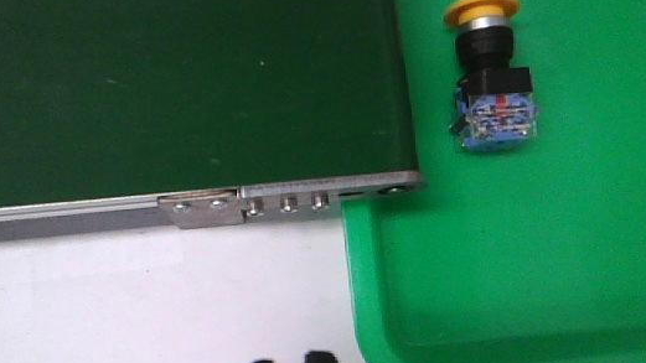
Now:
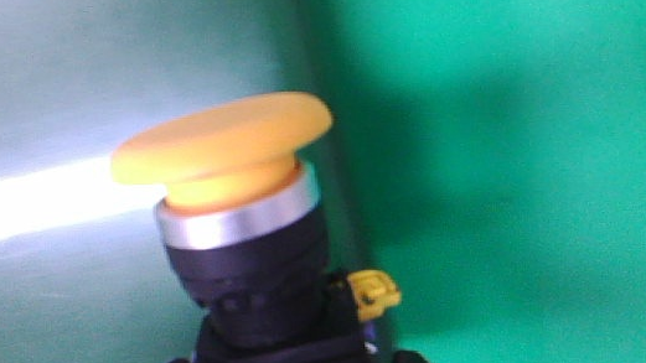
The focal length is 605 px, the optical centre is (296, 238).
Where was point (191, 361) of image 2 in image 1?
on the gripper
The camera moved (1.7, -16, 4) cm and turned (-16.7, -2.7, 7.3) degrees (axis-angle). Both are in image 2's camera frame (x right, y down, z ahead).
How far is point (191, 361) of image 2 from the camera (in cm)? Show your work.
Same point in image 1: it moves with the camera, so can't triangulate
Estimated depth ≈ 11.0 cm
